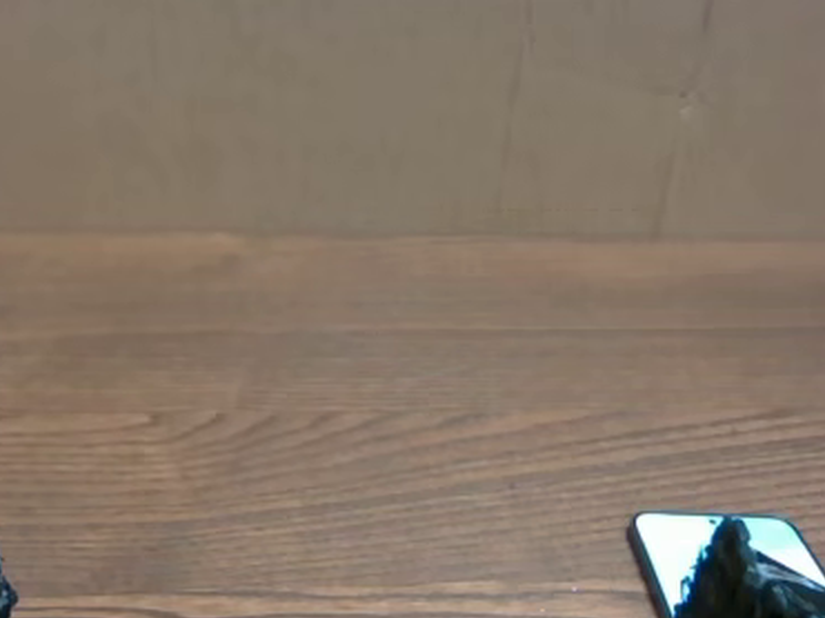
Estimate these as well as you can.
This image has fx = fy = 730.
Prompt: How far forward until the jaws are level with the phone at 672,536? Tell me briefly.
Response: About 176 millimeters, forward only.

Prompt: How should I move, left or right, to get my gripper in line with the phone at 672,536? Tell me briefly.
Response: Right, that's it.

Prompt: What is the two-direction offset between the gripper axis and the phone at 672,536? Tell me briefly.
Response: Go 141 millimeters right and 157 millimeters down.

